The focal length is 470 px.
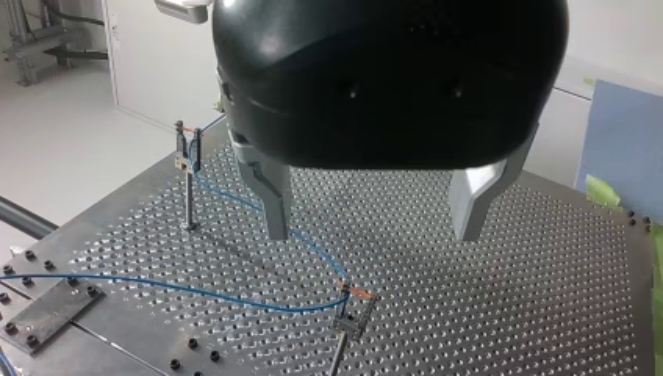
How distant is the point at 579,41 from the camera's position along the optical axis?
4.151 feet

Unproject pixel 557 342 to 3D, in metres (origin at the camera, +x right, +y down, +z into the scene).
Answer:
(0.301, 0.195, 0.649)

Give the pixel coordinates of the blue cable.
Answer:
(236, 198)

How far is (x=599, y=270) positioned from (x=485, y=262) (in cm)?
20.4

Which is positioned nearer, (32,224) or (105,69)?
(32,224)

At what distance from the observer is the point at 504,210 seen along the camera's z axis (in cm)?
86.4

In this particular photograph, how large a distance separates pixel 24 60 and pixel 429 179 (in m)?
2.002

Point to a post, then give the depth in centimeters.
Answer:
[188, 157], 60.9 centimeters

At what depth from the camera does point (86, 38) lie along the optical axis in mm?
2275

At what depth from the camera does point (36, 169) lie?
174.9 cm

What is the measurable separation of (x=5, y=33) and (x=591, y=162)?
2.542m

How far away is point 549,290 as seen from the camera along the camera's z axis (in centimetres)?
72.5

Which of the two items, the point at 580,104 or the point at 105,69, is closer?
the point at 580,104

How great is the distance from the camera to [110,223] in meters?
0.662

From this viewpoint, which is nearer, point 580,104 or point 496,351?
point 496,351

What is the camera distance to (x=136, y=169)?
1.846 m

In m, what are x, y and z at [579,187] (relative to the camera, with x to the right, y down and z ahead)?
(0.521, -0.024, 1.021)

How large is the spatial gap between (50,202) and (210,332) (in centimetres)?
137.9

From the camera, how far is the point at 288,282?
2.096 ft
